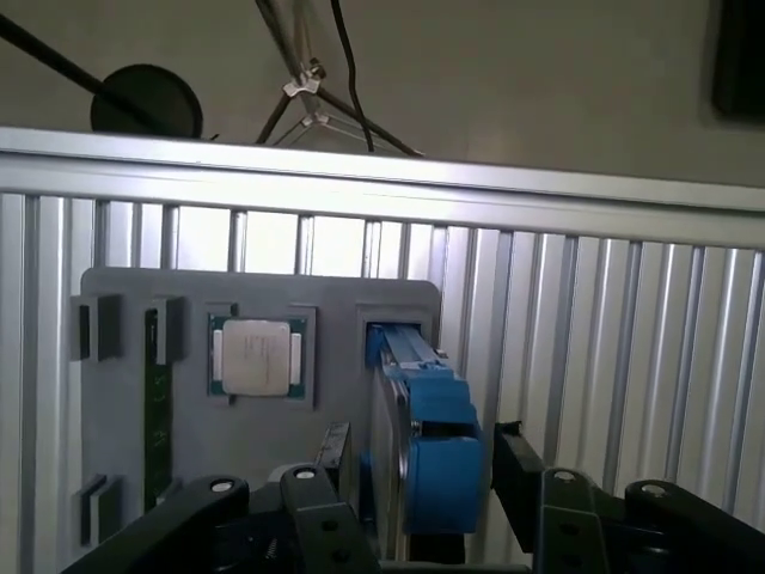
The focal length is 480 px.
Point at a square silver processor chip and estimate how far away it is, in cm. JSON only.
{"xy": [256, 346], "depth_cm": 26.5}
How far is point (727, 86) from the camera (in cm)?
107.9
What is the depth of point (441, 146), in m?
1.08
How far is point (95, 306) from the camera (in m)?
0.25
